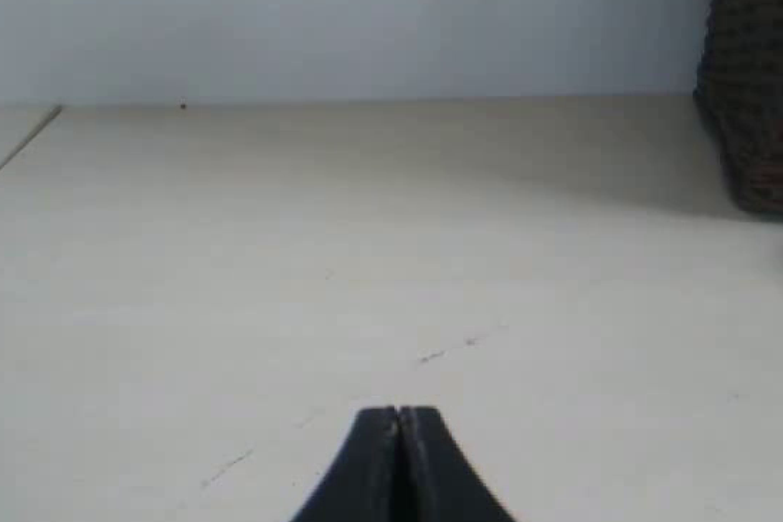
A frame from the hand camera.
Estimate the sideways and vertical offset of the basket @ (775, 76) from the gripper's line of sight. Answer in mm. 239 mm right and 29 mm up
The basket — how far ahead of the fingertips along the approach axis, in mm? roughly 361 mm
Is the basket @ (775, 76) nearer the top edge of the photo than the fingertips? yes
